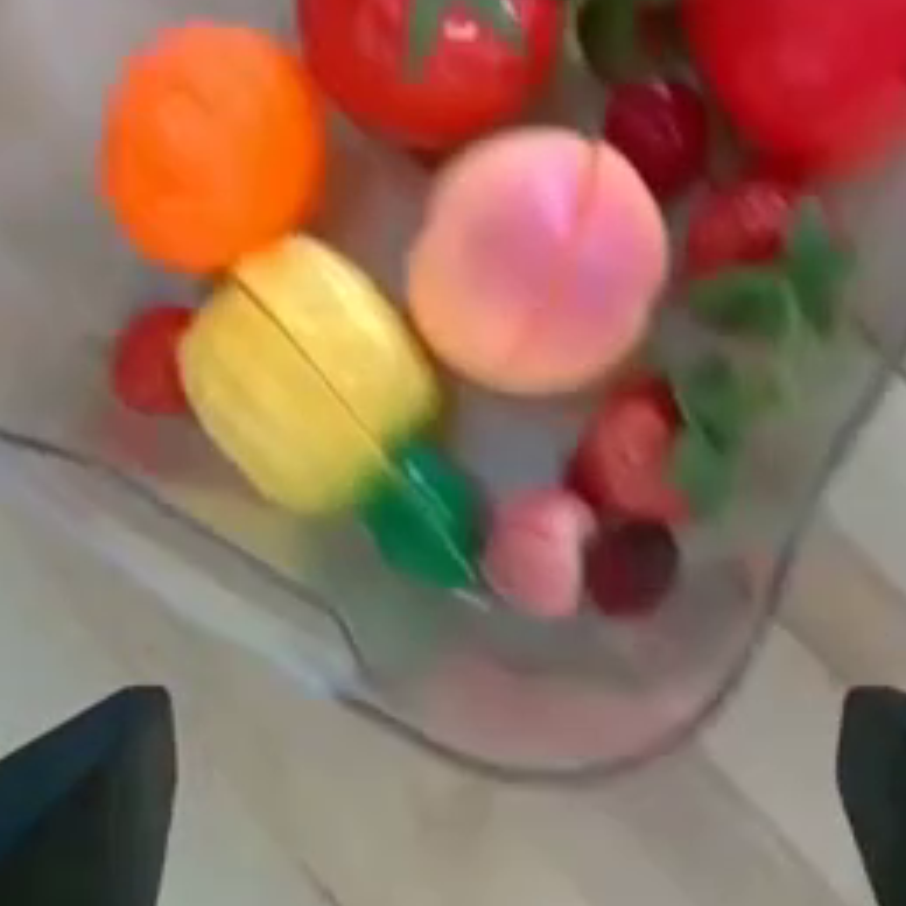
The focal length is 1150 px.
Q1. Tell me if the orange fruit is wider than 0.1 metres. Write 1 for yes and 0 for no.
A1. 0

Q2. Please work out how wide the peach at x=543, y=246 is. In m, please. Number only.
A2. 0.049

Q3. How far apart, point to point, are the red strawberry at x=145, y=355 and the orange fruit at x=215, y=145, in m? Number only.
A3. 0.050

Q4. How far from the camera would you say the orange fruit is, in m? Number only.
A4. 0.228

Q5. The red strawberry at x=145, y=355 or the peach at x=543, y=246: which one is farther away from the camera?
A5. red strawberry

